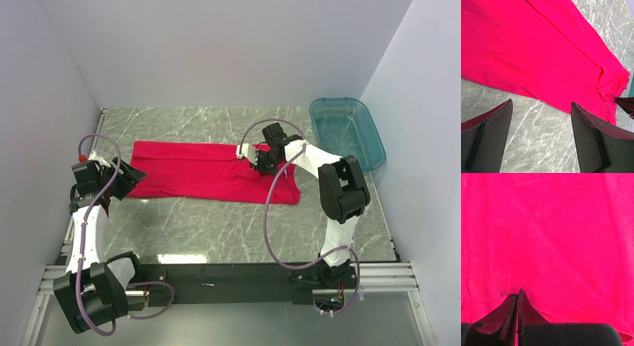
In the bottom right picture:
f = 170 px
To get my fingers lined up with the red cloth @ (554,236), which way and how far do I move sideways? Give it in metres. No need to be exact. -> Roughly 0.03 m to the right for the red cloth @ (554,236).
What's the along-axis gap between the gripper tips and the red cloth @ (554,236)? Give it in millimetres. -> It's 41 mm.
